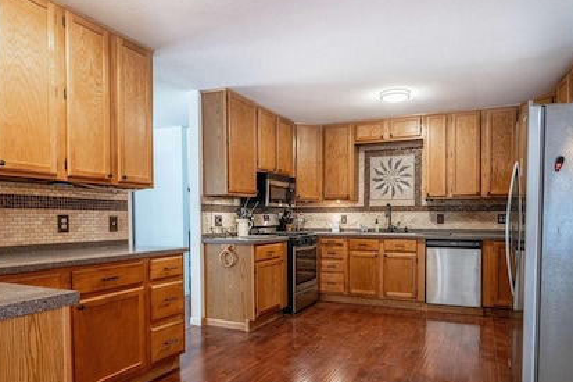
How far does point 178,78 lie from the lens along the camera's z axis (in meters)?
3.87

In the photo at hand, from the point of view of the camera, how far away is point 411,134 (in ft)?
16.7

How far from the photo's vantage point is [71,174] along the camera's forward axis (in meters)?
2.49

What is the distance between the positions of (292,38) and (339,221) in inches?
127

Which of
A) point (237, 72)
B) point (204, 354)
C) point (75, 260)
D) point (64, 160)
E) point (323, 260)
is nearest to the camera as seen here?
point (75, 260)

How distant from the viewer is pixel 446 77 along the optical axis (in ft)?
12.3

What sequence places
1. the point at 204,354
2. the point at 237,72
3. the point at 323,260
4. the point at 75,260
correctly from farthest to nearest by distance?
the point at 323,260
the point at 237,72
the point at 204,354
the point at 75,260

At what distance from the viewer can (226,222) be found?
14.7 ft

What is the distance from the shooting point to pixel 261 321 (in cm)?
396

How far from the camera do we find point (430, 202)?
206 inches

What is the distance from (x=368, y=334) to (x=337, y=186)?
7.59 feet

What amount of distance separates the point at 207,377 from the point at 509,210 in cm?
232

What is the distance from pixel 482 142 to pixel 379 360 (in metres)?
3.05

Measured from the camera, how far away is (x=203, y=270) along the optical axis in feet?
13.1

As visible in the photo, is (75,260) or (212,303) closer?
(75,260)

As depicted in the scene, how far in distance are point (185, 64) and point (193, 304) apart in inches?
90.0

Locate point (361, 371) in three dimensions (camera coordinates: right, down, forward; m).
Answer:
(0.54, 1.30, 2.72)

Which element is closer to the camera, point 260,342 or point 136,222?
point 260,342

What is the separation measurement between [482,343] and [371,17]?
2773 millimetres

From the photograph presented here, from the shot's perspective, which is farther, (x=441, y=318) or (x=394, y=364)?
(x=441, y=318)

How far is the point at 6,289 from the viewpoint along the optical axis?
1107 mm

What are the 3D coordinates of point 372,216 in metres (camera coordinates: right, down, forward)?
(1.22, 0.37, 5.56)

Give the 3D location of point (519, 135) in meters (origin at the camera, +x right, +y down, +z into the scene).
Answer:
(1.45, -0.34, 2.49)
